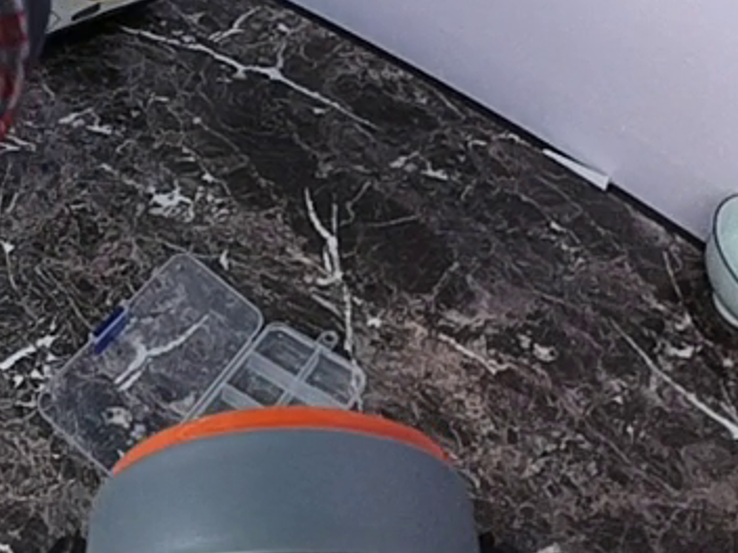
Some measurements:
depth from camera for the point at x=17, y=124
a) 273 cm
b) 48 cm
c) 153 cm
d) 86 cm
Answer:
b
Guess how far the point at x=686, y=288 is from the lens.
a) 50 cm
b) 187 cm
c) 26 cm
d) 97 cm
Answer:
a
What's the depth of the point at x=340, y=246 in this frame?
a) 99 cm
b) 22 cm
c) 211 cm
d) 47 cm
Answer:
d
